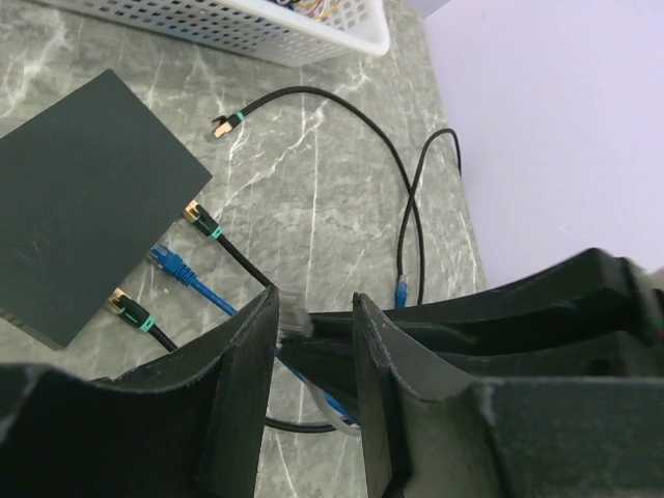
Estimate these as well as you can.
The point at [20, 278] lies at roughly 21.4 cm from the camera.
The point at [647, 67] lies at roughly 58.1 cm from the camera.
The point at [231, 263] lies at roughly 34.5 cm from the camera.
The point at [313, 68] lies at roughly 48.8 cm from the camera.
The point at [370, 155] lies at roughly 54.0 cm from the camera.
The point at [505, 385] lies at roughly 3.3 cm from the camera.
